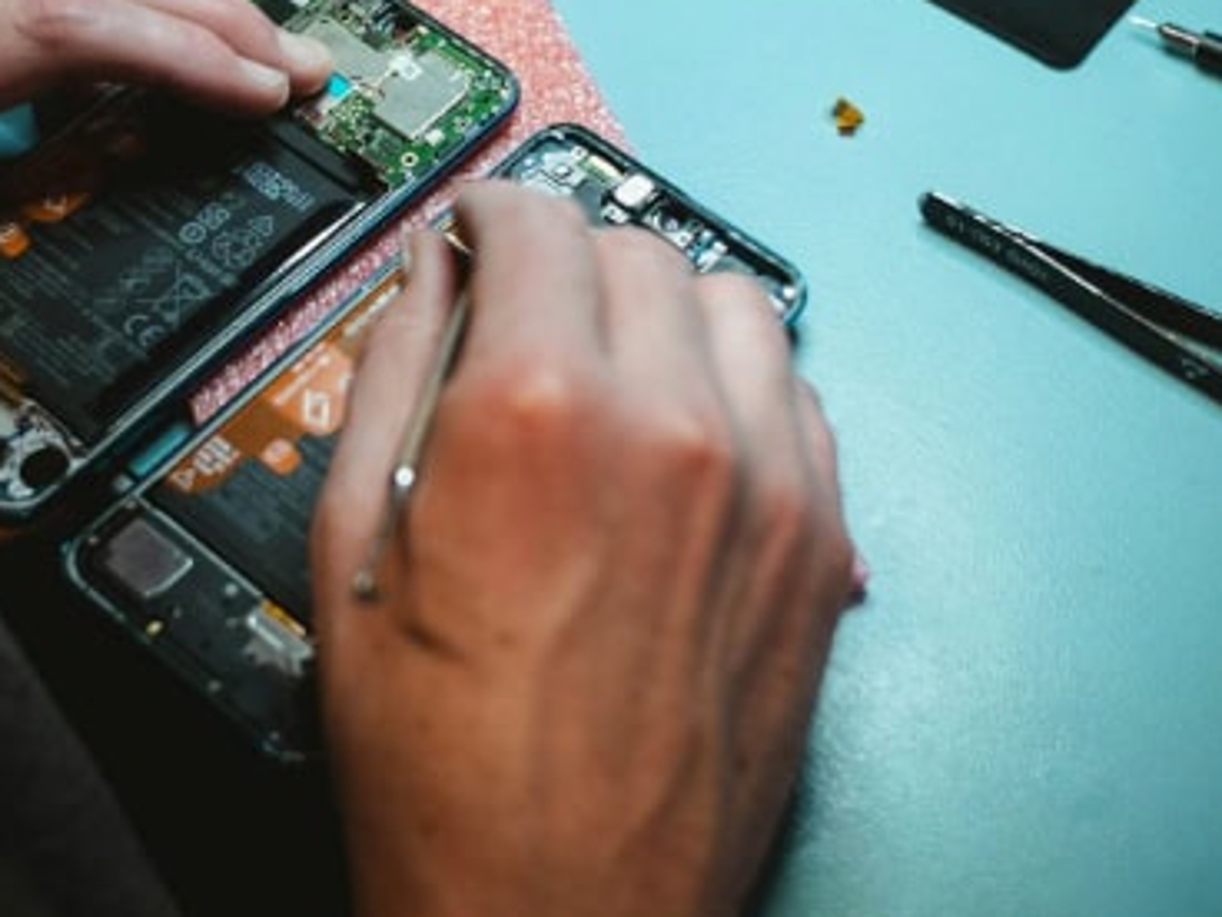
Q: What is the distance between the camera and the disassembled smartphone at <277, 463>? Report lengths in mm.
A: 466 millimeters
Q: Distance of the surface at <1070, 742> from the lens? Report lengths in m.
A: 0.456 meters
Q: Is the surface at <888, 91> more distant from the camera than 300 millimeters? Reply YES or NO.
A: YES
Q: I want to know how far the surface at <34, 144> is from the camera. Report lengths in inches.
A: 20.3 inches
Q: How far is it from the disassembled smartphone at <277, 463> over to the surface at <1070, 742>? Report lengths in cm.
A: 16.8 centimeters
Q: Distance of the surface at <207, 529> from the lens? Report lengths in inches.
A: 18.0 inches
